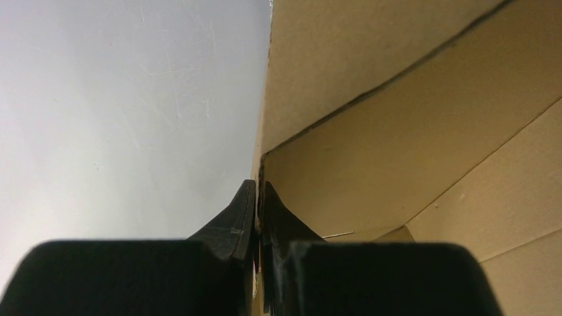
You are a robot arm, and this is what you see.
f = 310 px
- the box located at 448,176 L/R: right
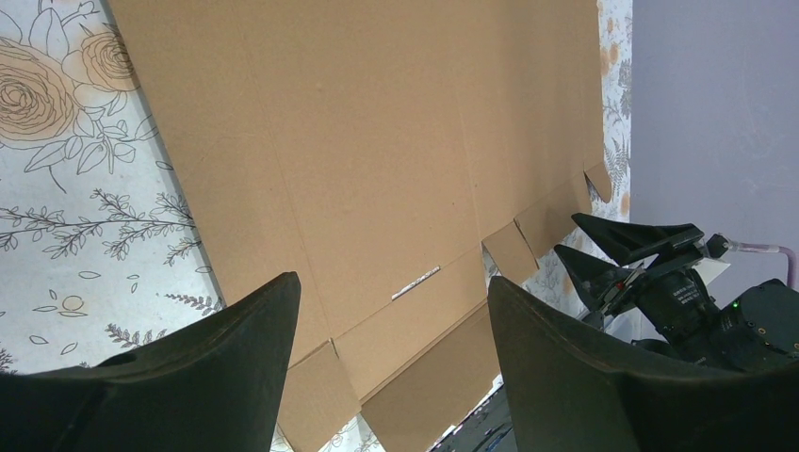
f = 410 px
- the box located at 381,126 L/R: left
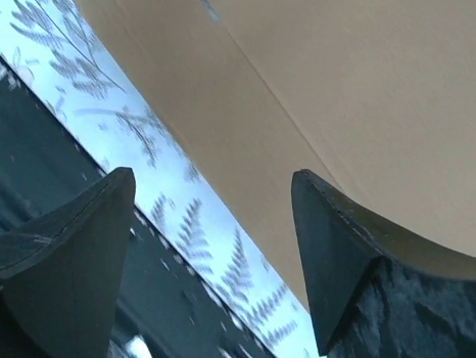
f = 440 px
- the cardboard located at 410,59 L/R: right
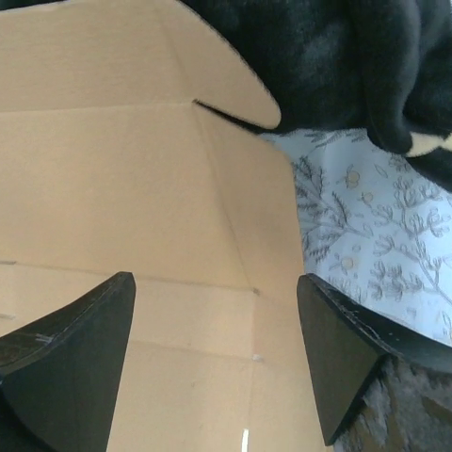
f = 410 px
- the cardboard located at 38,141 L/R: left
